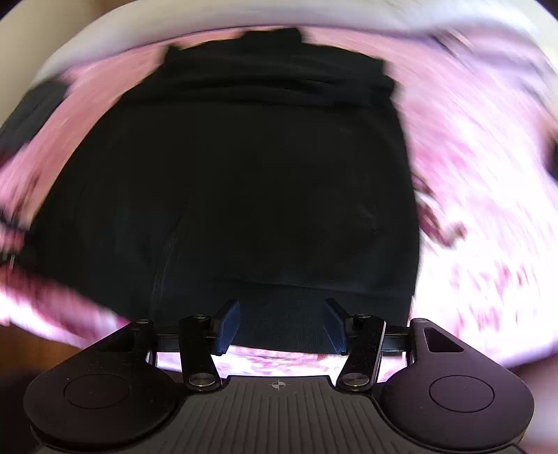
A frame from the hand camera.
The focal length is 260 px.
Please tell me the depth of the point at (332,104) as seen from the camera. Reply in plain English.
Looks like 31.8 centimeters.
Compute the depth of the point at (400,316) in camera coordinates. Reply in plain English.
The point at (400,316) sits about 18.9 centimeters away.
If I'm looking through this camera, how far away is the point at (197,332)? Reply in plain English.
Close to 8.1 centimeters.
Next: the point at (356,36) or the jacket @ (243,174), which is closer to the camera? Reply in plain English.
The jacket @ (243,174) is nearer the lens.
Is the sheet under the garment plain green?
No, it's white and pink with a blotchy pattern.
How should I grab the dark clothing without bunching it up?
Pinch the hem at its corners and lift gently.
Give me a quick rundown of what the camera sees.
A dark long-sleeved garment is spread out on a pink and white patterned fabric surface. Two black gripper assemblies with blue-tipped fingers come in from the bottom edge. The outer parts of the view are blurry.
